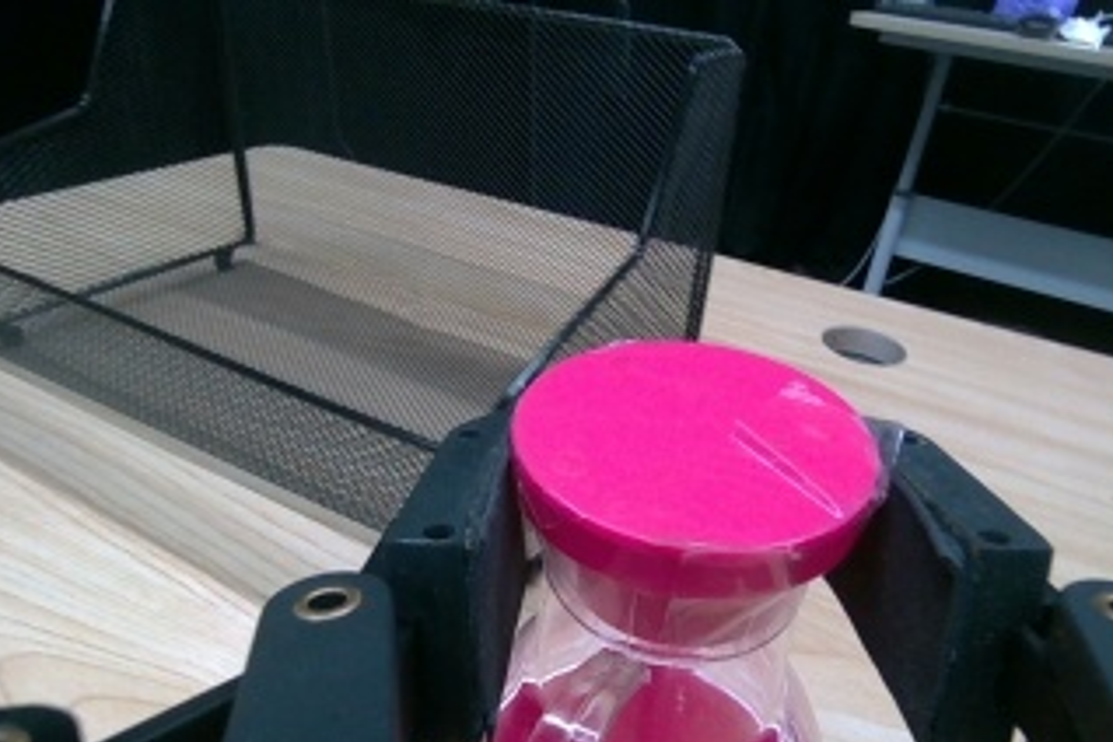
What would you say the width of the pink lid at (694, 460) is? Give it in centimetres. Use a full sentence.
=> From the image, the width of the pink lid at (694, 460) is estimated at 3.5 cm.
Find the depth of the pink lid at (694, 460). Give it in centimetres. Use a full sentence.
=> The pink lid at (694, 460) lies at roughly 7.3 cm from the camera.
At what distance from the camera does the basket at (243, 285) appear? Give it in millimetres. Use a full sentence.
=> From the viewpoint of this photo, the basket at (243, 285) is 435 mm away.
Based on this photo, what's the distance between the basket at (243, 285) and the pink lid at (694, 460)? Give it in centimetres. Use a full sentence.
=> Measured in 3D, the distance from the basket at (243, 285) to the pink lid at (694, 460) is 43.1 cm.
